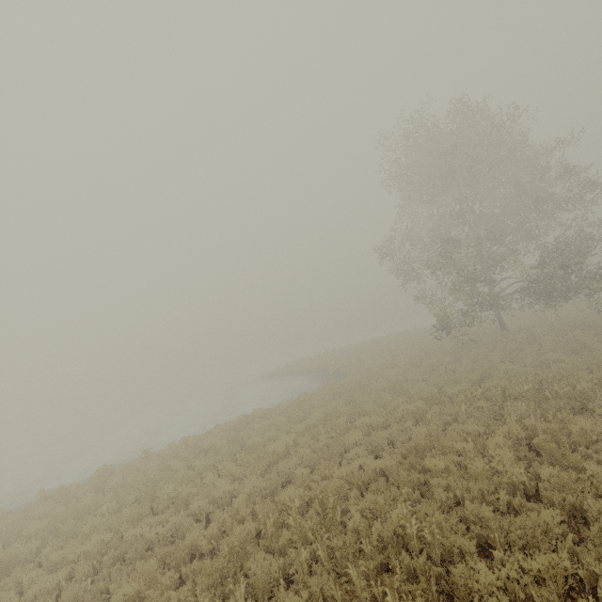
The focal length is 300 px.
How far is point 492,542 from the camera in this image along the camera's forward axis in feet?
18.3

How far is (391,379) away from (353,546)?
11373mm

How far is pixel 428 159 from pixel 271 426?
2181 centimetres

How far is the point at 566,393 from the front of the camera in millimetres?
9945

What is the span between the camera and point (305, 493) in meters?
8.28

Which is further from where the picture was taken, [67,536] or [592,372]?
[592,372]

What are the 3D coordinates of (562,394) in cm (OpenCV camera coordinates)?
(865, 310, 998)

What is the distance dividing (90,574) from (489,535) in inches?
360

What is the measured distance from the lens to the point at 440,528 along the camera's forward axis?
5.71 meters

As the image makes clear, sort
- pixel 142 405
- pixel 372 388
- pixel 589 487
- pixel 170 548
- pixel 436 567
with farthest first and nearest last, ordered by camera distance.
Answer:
1. pixel 142 405
2. pixel 372 388
3. pixel 170 548
4. pixel 589 487
5. pixel 436 567

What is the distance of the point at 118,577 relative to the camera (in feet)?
22.5

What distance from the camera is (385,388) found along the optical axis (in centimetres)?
1625

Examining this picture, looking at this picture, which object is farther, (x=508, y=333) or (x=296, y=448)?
(x=508, y=333)

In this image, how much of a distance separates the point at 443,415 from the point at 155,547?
33.4 feet

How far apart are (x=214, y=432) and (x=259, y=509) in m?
8.50

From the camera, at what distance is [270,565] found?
6.11m

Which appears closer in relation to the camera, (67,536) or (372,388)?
(67,536)

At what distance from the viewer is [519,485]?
668 centimetres

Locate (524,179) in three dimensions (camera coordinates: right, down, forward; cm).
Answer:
(1547, -844, 2084)

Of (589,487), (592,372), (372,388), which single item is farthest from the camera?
(372,388)

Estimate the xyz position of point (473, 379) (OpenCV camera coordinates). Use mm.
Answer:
(8189, 3727, 14281)
